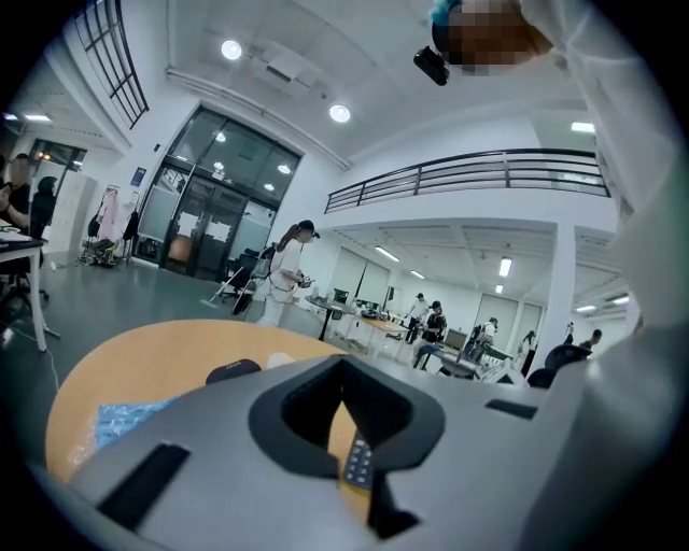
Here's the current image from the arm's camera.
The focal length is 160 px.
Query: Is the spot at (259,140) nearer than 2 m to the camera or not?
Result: No
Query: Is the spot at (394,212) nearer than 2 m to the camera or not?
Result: No
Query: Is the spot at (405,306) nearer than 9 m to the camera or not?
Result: Yes
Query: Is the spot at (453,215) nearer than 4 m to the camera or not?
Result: Yes
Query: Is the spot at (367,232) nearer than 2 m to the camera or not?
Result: No
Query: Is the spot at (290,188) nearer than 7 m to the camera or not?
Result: Yes
